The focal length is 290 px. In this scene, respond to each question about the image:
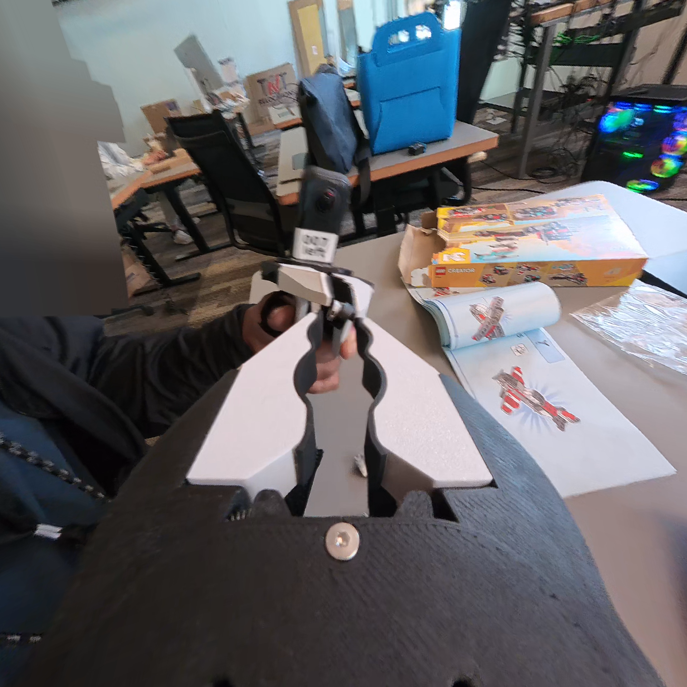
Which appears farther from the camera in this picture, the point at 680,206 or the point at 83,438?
the point at 680,206

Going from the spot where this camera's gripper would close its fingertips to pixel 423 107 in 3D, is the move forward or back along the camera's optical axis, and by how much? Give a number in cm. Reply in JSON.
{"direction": "forward", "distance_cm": 79.1}

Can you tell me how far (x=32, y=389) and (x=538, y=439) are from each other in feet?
1.469

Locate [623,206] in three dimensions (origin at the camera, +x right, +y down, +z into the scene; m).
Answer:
(0.506, -0.246, 0.520)

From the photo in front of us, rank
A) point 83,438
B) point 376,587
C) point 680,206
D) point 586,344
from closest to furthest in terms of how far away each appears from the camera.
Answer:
point 376,587 < point 83,438 < point 586,344 < point 680,206

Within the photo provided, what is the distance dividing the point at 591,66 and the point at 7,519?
3.508 metres

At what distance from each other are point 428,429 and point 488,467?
0.016 meters

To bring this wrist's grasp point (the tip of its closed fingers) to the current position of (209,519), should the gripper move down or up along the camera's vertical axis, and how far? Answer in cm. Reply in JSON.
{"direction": "down", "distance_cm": 4.9}

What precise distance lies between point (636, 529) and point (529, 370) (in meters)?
0.159

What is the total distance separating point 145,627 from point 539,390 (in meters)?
0.371

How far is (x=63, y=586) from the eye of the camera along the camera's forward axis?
0.194 meters

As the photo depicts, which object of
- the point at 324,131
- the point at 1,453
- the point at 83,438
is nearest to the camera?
the point at 1,453

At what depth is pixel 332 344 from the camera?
8.73 inches

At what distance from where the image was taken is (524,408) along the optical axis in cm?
30.8

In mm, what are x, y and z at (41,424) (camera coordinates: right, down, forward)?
(-251, 67, 239)

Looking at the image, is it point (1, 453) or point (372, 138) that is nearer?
point (1, 453)

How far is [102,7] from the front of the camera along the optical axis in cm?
405.1

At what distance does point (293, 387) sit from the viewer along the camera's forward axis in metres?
0.089

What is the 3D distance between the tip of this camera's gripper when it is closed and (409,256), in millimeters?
423

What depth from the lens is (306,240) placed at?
0.283 meters

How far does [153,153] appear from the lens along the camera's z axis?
267.5 cm

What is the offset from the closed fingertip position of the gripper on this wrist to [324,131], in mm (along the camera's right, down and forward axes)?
(-57, -632, 725)

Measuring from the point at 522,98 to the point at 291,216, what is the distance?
2.899 meters

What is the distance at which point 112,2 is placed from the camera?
4.052 meters

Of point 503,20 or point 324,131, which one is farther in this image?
point 503,20

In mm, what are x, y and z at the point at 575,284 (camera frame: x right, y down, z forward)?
(330, -83, 410)

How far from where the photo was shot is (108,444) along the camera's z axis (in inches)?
10.65
